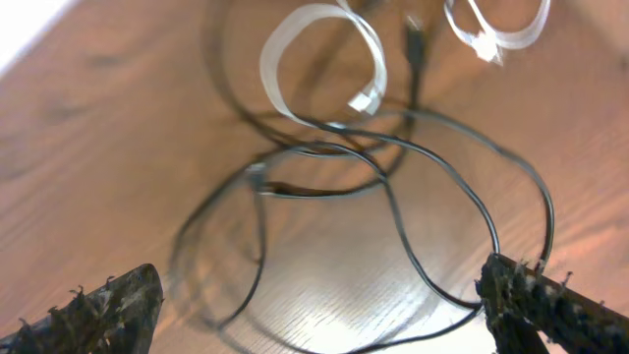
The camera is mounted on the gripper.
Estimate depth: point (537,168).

Roughly 11.8 inches from the viewpoint.

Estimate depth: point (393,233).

Roughly 12.5 inches from the viewpoint.

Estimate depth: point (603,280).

Roughly 11.7 inches from the viewpoint.

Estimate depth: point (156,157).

Roughly 13.6 inches from the viewpoint.

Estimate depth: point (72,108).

Roughly 13.9 inches from the viewpoint.

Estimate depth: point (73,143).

Roughly 14.0 inches from the viewpoint.

